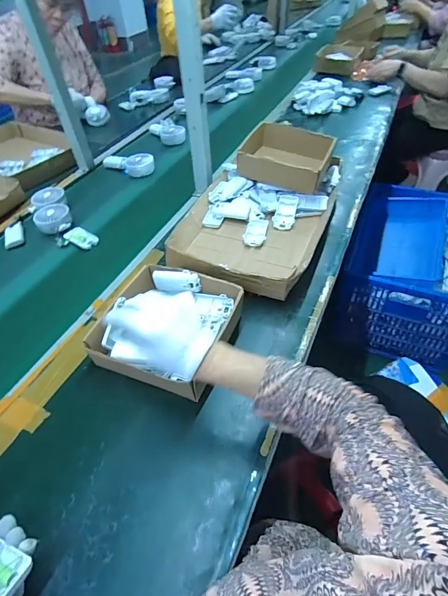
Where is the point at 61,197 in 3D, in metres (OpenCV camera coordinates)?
(-0.452, -0.281, 0.961)

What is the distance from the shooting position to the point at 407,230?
4.675ft

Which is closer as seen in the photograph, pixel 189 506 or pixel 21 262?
pixel 189 506

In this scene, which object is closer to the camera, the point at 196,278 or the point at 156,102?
the point at 196,278

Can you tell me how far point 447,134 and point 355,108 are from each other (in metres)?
0.492

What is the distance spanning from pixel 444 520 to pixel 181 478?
35.2cm

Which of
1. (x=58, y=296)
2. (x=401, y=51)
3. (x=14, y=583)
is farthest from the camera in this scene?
(x=401, y=51)

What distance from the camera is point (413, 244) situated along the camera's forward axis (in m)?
1.402

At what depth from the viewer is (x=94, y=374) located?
59.0 cm

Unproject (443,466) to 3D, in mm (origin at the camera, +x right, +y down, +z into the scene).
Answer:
(444, 341, 699)

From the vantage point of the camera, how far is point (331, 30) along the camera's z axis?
208.7 centimetres

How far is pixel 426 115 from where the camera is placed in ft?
4.820

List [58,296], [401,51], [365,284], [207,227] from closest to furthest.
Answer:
[58,296]
[207,227]
[365,284]
[401,51]

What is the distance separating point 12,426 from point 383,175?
1939mm

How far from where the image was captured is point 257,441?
50.3 centimetres

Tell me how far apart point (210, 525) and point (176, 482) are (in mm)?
71

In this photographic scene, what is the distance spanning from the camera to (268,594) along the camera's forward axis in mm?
269

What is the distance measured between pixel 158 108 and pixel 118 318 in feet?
4.381

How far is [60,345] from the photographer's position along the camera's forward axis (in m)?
0.646

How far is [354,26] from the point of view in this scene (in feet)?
5.969

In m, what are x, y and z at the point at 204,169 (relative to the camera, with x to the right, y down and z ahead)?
(-0.052, -0.340, 0.912)

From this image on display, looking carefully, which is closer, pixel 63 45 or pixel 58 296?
pixel 58 296

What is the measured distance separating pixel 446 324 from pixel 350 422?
1.003 metres
